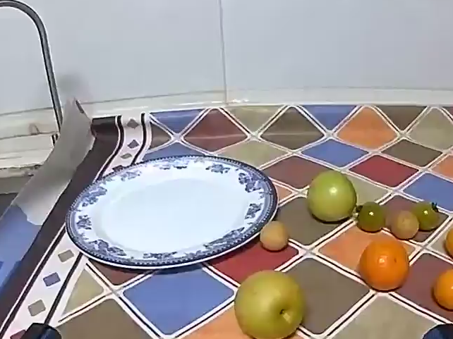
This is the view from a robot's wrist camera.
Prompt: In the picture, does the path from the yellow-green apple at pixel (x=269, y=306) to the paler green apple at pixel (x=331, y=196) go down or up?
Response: up

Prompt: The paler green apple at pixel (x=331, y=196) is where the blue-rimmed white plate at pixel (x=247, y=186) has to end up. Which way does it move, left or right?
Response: right

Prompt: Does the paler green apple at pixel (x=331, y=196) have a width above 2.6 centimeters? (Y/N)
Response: Y

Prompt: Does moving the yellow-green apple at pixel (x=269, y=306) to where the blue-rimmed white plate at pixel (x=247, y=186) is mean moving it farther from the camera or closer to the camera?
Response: farther

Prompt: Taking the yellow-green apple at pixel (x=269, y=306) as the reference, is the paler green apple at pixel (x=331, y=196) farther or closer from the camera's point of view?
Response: farther

